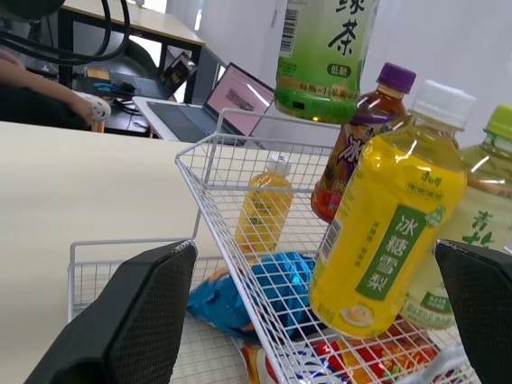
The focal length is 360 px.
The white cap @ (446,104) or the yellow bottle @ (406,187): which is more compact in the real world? white cap
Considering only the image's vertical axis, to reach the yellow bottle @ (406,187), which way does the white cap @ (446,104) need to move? down
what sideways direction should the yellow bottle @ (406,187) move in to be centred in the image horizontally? left
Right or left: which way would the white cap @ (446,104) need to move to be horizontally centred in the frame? left
